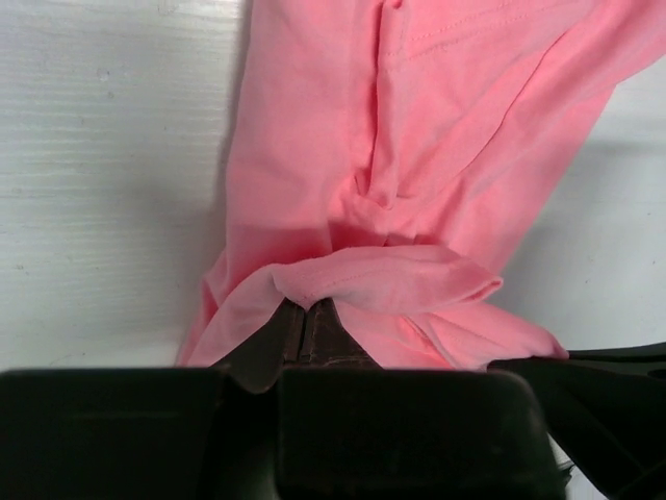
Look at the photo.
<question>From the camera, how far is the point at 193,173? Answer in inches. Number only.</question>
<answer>6.8</answer>
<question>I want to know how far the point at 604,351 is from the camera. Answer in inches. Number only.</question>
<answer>8.3</answer>
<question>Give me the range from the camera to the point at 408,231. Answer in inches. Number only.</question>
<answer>8.4</answer>
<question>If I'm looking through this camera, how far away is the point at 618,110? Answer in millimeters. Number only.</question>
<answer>245</answer>
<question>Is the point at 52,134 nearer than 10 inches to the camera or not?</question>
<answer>yes</answer>
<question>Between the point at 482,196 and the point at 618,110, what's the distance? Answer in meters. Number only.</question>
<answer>0.105</answer>
